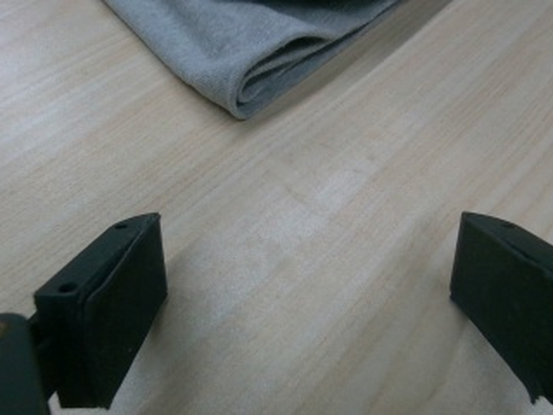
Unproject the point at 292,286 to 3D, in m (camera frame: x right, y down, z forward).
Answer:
(0.005, 0.022, 0.107)

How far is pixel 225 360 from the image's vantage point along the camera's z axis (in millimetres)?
97

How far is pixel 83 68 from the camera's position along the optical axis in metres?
0.148

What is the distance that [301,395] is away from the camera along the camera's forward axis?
0.307 feet

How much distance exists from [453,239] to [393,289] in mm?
26

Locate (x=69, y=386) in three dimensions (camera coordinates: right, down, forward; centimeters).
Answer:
(-3.5, 3.0, 6.3)

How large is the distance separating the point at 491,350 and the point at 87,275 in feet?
0.328

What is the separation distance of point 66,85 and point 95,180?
48 millimetres

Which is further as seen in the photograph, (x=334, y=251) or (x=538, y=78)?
(x=538, y=78)

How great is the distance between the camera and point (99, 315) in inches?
2.48

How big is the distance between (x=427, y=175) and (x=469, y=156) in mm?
18

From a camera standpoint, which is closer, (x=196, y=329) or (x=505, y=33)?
(x=196, y=329)

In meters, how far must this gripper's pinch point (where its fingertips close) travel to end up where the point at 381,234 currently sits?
0.021

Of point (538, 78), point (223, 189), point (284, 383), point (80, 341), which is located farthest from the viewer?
point (538, 78)

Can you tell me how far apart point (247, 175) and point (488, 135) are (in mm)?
88

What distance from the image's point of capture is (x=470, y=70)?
0.494 ft

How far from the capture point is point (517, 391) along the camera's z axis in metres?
0.094

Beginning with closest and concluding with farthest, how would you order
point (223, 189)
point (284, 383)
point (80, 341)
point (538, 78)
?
point (80, 341) < point (284, 383) < point (223, 189) < point (538, 78)

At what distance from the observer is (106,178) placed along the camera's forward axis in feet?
0.407

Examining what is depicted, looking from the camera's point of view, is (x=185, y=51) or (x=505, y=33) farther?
(x=505, y=33)

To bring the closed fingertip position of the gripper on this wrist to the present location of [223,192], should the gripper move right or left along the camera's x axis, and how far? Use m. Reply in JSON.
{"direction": "left", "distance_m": 0.028}

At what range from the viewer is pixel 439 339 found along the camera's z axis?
100mm

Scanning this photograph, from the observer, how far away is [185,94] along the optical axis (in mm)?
142

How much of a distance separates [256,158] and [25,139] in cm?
8.2

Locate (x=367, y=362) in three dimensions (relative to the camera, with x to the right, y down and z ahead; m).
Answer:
(0.024, 0.040, 0.097)

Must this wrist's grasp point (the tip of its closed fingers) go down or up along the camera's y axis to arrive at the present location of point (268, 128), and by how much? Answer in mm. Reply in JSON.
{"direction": "up", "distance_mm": 36}

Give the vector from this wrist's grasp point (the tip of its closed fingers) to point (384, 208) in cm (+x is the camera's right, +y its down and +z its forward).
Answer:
(2.4, -0.7, 0.6)
